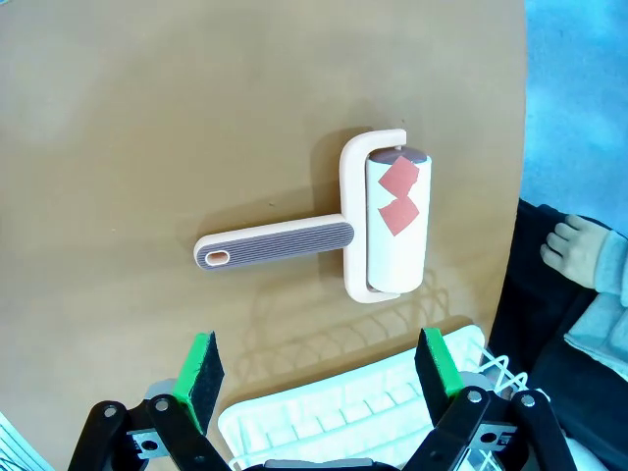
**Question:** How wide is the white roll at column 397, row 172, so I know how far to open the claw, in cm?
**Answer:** 4.3 cm

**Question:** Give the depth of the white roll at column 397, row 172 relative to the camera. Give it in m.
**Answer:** 0.219 m

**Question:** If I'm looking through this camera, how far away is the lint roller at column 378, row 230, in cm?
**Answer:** 24.2 cm

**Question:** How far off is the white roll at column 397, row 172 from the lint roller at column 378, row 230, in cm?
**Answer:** 4.4 cm

